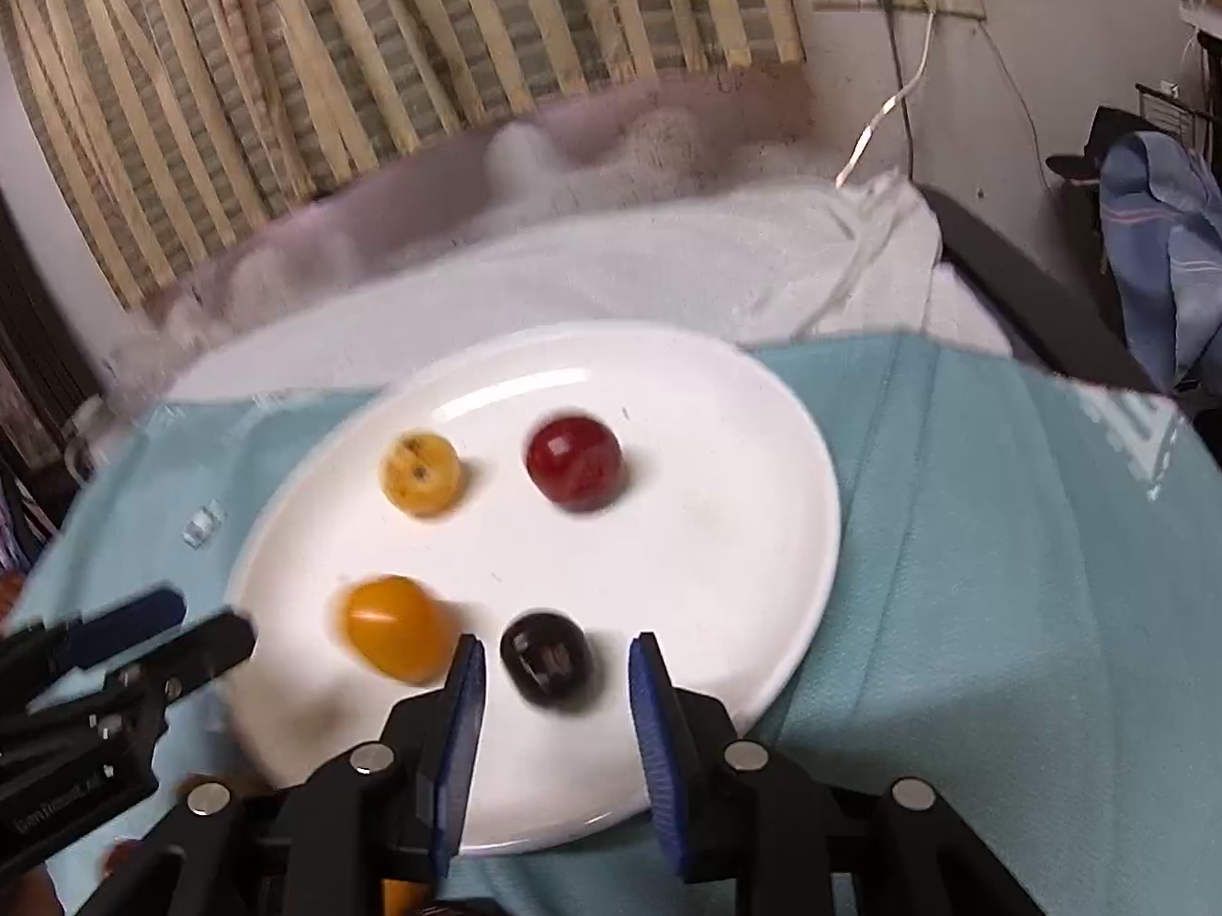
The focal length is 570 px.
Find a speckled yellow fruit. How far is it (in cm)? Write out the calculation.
Pixel: (420, 471)
Endpoints: (392, 443), (454, 506)
Size in the image = sqrt((454 - 392)^2 + (506 - 443)^2) = 88 px
True size: about 4.1 cm
Distance from the camera = focal length * true size / size in the image = 570 * 4.1 / 88 = 26.6 cm
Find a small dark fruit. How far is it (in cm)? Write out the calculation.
Pixel: (547, 658)
Endpoints: (524, 615), (573, 700)
Size in the image = sqrt((573 - 524)^2 + (700 - 615)^2) = 98 px
True size: about 3.1 cm
Distance from the camera = focal length * true size / size in the image = 570 * 3.1 / 98 = 18.0 cm
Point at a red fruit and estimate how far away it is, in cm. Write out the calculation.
Pixel: (574, 462)
Endpoints: (555, 418), (596, 509)
Size in the image = sqrt((596 - 555)^2 + (509 - 418)^2) = 100 px
True size: about 4.0 cm
Distance from the camera = focal length * true size / size in the image = 570 * 4.0 / 100 = 22.8 cm
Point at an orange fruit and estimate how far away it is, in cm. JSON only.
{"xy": [395, 627], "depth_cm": 17.8}
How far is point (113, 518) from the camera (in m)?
0.412
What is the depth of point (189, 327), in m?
1.113
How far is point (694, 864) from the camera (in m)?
0.064
